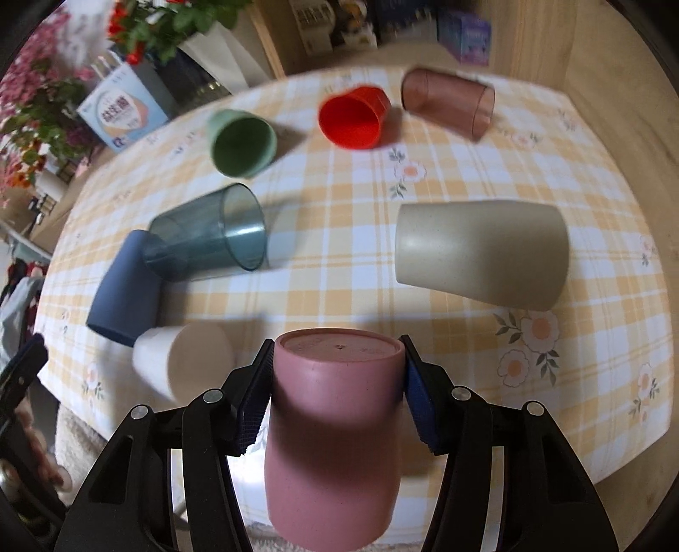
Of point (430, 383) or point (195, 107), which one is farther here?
point (195, 107)

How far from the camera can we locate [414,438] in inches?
5.74

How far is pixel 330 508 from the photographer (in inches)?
2.93

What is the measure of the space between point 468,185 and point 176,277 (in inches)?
10.87

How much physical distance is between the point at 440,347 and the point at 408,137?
0.219m

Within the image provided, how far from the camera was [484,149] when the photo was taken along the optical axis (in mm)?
226

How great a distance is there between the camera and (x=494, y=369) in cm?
15.1

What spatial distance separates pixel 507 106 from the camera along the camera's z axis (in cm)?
25.3

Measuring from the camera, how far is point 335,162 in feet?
0.819

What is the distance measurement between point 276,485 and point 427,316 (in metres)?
0.142

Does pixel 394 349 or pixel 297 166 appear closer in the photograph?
pixel 394 349

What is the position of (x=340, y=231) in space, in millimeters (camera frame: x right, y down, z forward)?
(4, -42, 216)

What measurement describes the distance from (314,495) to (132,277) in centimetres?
22.0

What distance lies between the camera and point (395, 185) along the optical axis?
8.85 inches

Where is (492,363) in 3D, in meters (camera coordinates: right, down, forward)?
(0.110, 0.057, 0.153)

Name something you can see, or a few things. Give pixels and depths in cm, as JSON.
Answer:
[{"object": "pink cup", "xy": [333, 442], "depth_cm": 8.1}]

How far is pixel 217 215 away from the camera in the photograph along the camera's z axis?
16.0cm
